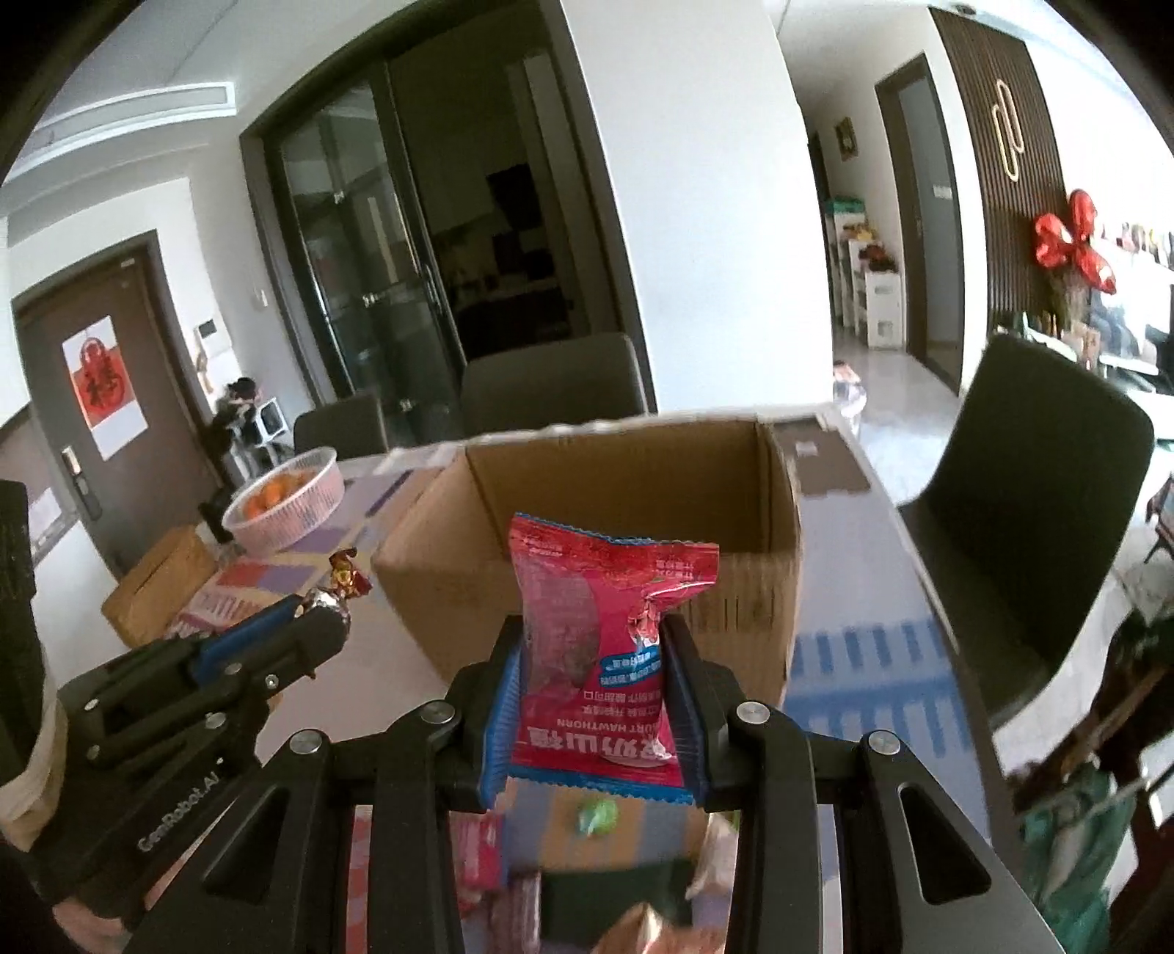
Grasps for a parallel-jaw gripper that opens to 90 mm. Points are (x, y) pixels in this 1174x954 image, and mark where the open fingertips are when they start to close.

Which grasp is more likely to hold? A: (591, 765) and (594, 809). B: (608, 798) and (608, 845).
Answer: B

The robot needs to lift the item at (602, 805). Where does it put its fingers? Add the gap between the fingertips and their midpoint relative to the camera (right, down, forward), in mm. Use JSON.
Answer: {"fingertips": [[572, 841], [633, 800]], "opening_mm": 45, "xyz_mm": [5, 188, 222]}

